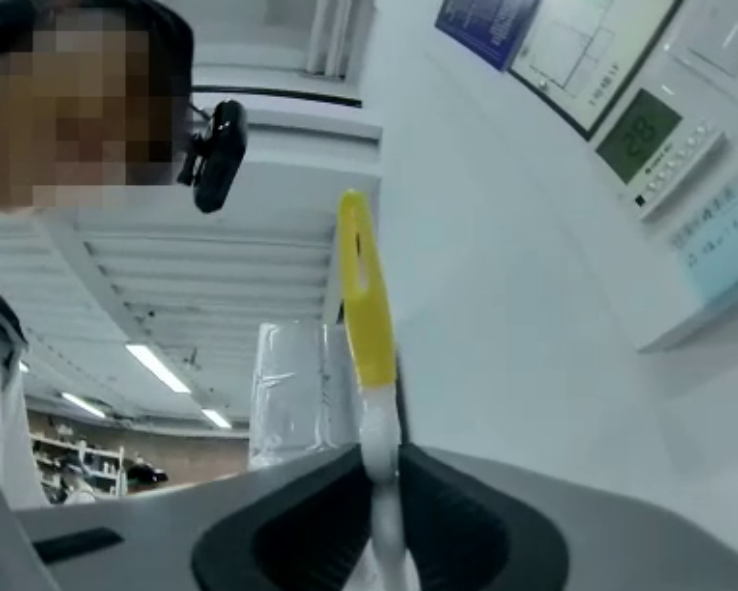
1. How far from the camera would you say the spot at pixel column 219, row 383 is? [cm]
It's 366.7 cm away.
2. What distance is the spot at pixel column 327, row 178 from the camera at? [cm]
Close to 119.0 cm.
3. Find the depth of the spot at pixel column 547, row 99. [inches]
The spot at pixel column 547, row 99 sits about 10.2 in away.
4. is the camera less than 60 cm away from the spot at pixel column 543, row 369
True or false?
true
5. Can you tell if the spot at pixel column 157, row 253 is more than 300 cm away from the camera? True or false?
false
